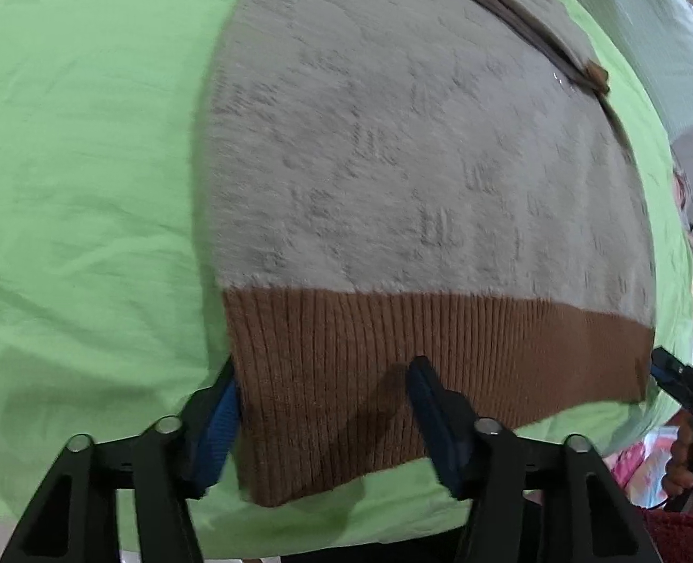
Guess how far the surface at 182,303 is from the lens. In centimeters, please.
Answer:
~10.8 centimeters
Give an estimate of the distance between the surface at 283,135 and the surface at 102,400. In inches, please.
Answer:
~4.8 inches
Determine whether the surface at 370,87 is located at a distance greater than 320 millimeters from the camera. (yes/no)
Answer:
No
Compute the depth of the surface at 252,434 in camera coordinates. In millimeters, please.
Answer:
~104 millimeters
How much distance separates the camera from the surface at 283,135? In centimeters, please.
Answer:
~11.7 centimeters
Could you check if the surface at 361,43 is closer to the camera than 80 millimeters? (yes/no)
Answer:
No
